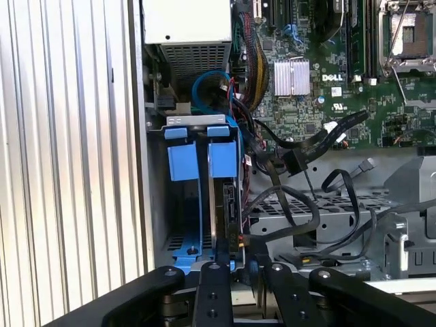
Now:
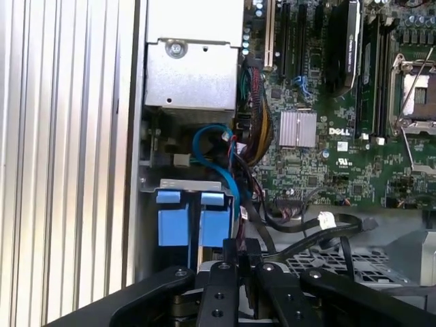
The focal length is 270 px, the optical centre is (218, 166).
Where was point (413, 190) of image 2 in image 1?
[408, 128]
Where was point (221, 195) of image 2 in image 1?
[226, 127]
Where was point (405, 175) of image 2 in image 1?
[398, 114]
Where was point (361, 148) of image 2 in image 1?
[354, 91]
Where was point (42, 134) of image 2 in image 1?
[41, 109]
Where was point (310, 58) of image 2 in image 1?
[298, 7]
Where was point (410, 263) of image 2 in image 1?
[409, 190]
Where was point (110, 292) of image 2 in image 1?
[124, 257]
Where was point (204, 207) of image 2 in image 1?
[211, 140]
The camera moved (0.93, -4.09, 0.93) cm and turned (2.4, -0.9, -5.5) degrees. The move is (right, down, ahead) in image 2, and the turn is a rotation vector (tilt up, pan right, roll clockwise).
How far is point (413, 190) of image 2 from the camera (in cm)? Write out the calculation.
Match in image 1: (408, 128)
Lens distortion: small
Corrected for the turn = (408, 128) rotated by (-2.4, 0.9, 5.5) degrees = (416, 158)
Shift in y = 158 - 190 = -32 px
Pixels from centre = 158 - 166 = -8 px
Depth = (focal length * move down - pixels from centre * move ahead) / shift = (270 * (-4.09) - (-8) * 0.93) / (-32) = (-1104.3 - (-7.44)) / (-32) = -1096.86 / (-32) = 34.3 cm
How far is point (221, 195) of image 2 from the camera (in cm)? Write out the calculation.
Match in image 1: (226, 127)
Lens distortion: small
Corrected for the turn = (226, 127) rotated by (-2.4, 0.9, 5.5) degrees = (233, 140)
Shift in y = 140 - 195 = -55 px
Pixels from centre = 140 - 166 = -26 px
Depth = (focal length * move down - pixels from centre * move ahead) / shift = (270 * (-4.09) - (-26) * 0.93) / (-55) = (-1104.3 - (-24.18)) / (-55) = -1080.12 / (-55) = 19.6 cm
